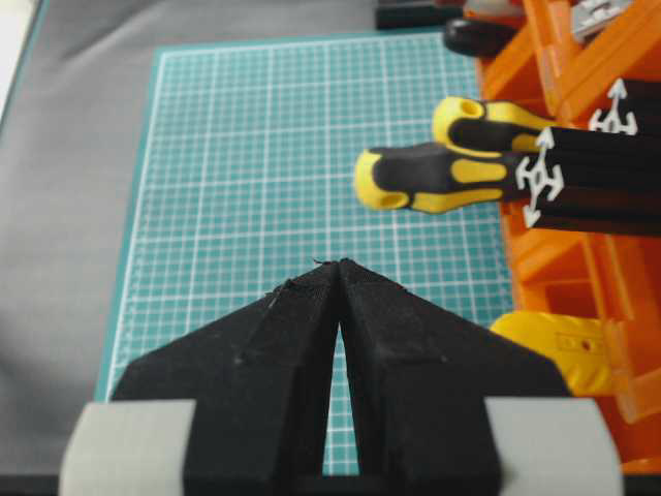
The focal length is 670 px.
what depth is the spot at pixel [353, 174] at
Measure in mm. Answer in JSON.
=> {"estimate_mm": 489}
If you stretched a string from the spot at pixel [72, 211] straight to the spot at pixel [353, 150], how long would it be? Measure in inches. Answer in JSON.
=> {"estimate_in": 8.4}
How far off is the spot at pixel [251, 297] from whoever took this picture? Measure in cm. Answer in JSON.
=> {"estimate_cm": 44.9}
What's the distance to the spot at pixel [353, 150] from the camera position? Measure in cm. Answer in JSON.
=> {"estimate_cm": 49.9}
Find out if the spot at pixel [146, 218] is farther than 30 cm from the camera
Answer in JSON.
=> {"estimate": true}
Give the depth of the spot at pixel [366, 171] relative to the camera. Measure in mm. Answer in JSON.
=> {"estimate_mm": 279}
